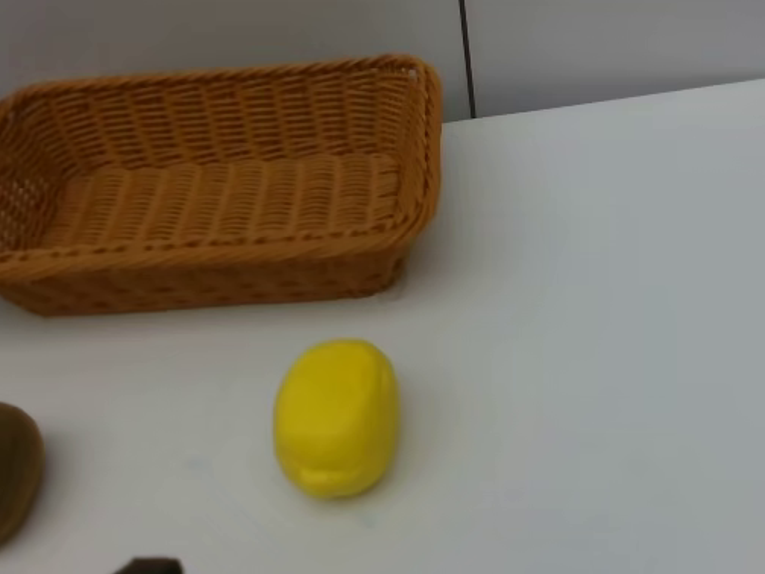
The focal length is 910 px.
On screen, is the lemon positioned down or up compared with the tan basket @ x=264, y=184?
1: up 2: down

2

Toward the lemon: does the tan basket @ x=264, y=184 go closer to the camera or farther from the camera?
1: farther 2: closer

2

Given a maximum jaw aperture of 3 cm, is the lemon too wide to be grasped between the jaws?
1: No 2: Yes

2

